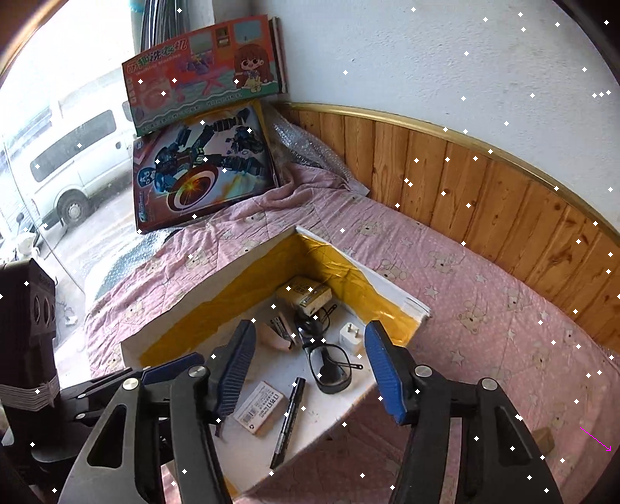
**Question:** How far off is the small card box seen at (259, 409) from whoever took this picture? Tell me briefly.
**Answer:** 25.9 cm, roughly.

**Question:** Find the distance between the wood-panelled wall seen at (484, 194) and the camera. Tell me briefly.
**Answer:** Around 36.4 cm.

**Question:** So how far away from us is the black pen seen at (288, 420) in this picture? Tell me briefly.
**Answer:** The depth is 24.9 cm.

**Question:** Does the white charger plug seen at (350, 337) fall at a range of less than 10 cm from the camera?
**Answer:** No

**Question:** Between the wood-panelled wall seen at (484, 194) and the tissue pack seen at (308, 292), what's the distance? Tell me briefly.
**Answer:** Straight line: 39.1 cm.

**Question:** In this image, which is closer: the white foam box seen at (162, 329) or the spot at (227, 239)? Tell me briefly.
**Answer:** The white foam box seen at (162, 329) sits closer.

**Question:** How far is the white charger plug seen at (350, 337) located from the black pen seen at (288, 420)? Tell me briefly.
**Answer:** Best guess: 13.6 cm.

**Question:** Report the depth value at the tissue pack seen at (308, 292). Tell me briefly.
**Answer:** Its depth is about 35.3 cm.

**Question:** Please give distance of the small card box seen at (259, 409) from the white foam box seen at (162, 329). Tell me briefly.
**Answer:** Estimated: 16.2 cm.

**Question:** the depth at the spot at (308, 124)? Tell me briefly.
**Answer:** 62.1 cm from the camera.

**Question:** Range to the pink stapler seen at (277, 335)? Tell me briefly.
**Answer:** Roughly 32.7 cm.

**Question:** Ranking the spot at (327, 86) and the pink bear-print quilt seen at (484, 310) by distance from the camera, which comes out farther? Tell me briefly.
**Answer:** The spot at (327, 86) is further.

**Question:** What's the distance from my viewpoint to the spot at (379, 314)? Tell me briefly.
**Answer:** Somewhere near 30.2 cm.

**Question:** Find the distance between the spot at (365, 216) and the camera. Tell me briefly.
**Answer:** Roughly 54.3 cm.

